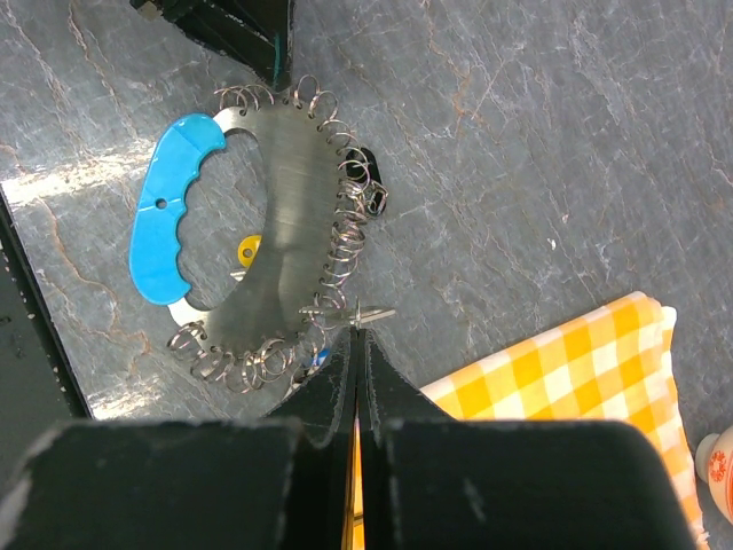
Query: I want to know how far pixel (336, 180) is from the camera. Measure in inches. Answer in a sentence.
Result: The z-distance from the camera to pixel (336, 180) is 11.9 inches.
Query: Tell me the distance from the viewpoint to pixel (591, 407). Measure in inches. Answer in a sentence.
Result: Measured from the camera, pixel (591, 407) is 14.8 inches away.
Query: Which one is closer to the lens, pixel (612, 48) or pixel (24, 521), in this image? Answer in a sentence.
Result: Measured from the camera, the closer of pixel (612, 48) and pixel (24, 521) is pixel (24, 521).
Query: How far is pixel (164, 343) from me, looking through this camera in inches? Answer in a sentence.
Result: Looking through the camera, pixel (164, 343) is about 10.5 inches away.
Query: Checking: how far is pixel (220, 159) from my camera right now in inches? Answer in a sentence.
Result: The camera sees pixel (220, 159) at a depth of 10.9 inches.
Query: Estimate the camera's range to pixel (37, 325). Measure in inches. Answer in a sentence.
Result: The z-distance from the camera to pixel (37, 325) is 9.7 inches.
